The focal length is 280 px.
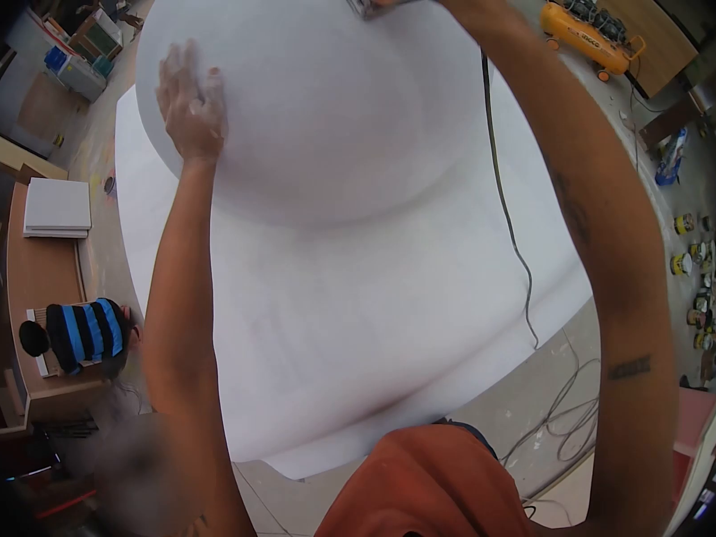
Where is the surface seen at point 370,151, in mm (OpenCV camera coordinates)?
(17, -173, 378)

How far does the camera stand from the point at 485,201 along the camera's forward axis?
51.9 cm

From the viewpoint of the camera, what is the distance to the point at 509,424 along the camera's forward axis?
1.23 metres

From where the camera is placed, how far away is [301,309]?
53.8cm

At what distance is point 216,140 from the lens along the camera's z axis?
0.28m

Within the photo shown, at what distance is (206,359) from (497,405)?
5.048 feet

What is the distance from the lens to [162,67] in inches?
8.42

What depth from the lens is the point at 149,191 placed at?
0.67m

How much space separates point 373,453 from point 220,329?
1.280ft

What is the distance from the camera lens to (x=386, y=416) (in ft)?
2.10

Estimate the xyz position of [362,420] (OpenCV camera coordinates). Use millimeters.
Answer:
(8, 385, 621)

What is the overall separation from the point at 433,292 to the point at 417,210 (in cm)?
17.4

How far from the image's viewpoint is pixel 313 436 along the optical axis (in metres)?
0.59

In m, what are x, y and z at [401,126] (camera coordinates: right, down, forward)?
(0.059, -0.194, 0.337)

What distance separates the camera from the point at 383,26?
0.22 meters
